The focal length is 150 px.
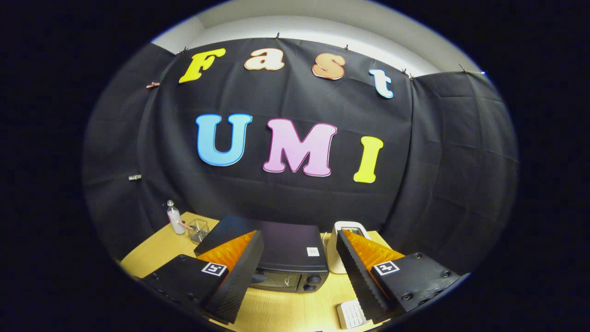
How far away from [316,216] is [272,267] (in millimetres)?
614

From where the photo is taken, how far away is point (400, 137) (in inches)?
32.85

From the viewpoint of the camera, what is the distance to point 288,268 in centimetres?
26.5

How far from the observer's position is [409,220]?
803 millimetres

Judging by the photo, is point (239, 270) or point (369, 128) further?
point (369, 128)

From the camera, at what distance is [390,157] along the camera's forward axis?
0.85 m

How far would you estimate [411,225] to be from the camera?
78.1 centimetres

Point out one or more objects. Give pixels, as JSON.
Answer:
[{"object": "table", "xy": [276, 313]}]

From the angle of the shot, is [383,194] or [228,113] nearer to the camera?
[228,113]

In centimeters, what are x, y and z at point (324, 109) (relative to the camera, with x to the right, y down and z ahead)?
(13.6, -39.2, 75.8)

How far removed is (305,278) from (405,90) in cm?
140.3

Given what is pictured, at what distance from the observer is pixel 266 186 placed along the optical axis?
79.9 cm

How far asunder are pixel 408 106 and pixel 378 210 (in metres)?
0.92

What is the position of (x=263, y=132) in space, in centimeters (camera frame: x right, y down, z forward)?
(-18.9, -23.8, 75.2)

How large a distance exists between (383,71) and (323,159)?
36.84 inches

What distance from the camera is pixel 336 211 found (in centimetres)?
85.9

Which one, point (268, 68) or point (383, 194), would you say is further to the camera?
point (383, 194)

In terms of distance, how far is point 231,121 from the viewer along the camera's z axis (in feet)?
2.35
